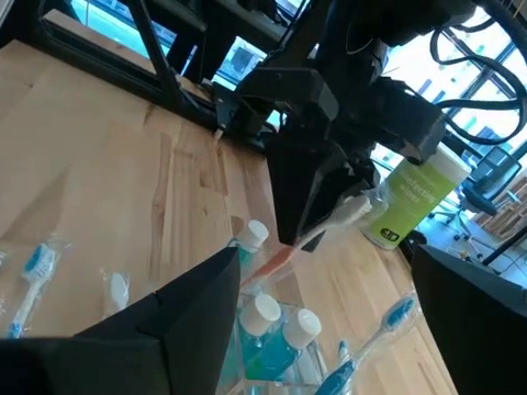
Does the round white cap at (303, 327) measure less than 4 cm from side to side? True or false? True
